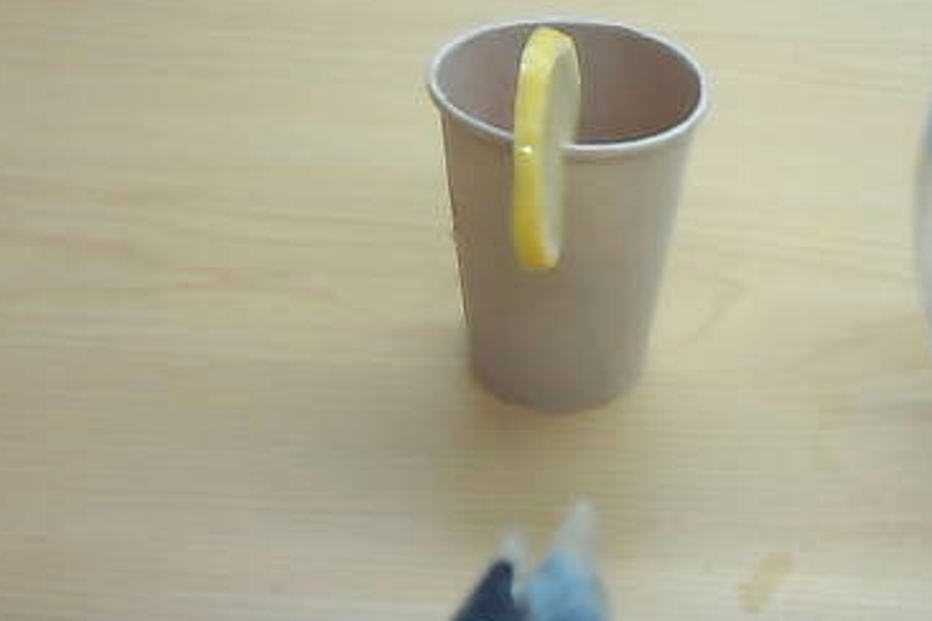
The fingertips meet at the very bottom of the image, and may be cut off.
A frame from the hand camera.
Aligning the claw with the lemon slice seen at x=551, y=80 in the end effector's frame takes 0.012 m to the left and 0.031 m down.
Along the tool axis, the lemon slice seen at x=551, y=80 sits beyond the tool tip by 0.165 m.
